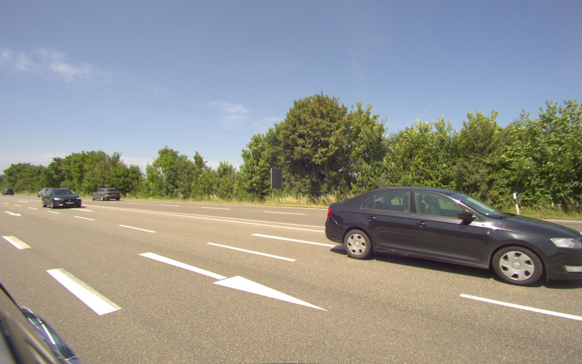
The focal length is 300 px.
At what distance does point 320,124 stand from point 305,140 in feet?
10.2

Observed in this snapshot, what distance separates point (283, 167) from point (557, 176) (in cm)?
1931

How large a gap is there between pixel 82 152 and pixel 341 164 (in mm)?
59076

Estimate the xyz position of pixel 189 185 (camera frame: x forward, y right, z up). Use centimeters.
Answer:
(3769, -1205, -55)

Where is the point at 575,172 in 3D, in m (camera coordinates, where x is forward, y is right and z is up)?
(14.93, 14.27, 0.41)

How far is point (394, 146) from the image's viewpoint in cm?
2289

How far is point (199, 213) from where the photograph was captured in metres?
17.6

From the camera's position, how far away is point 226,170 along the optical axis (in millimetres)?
37606

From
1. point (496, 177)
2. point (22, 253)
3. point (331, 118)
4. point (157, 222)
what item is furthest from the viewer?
point (331, 118)

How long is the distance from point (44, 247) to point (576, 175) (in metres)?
21.8

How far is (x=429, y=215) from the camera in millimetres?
5299

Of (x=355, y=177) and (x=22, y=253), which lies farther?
(x=355, y=177)

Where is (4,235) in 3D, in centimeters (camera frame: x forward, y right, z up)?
(988, -922, -173)

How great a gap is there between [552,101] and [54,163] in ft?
314

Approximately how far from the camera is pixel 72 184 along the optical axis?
210 ft

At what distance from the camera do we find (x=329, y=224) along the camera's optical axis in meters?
6.63

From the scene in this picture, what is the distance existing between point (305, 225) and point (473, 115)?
17443 millimetres

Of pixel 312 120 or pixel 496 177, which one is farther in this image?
pixel 312 120

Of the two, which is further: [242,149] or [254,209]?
[242,149]

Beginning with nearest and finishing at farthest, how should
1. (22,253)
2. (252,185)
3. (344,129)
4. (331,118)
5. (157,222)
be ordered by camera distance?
1. (22,253)
2. (157,222)
3. (344,129)
4. (331,118)
5. (252,185)

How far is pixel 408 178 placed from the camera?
804 inches

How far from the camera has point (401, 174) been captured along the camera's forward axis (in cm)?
2041

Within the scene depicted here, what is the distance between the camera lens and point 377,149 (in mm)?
22028
